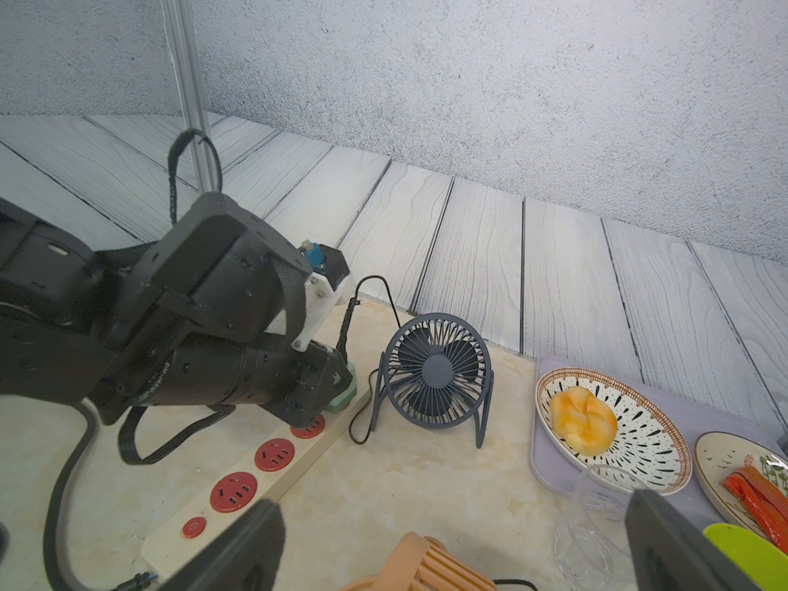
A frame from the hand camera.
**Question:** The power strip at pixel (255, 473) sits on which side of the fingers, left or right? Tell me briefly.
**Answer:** Hmm, left.

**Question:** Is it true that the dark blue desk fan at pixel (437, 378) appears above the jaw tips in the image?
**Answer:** Yes.

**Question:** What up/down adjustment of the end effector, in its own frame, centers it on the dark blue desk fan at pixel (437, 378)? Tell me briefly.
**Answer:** Go 144 mm down.

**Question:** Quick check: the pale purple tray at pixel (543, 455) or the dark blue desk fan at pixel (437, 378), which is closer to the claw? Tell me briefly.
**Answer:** My pick is the dark blue desk fan.

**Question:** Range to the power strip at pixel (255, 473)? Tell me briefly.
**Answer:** It's about 327 mm away.

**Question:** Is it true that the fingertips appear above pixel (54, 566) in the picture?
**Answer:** Yes.

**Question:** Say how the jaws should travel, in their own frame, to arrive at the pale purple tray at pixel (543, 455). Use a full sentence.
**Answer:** It's 127 mm right, 240 mm down and 234 mm forward in the gripper's frame.

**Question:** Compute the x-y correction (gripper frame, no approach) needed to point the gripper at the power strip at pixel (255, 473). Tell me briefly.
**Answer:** Shift 185 mm left and 188 mm down.

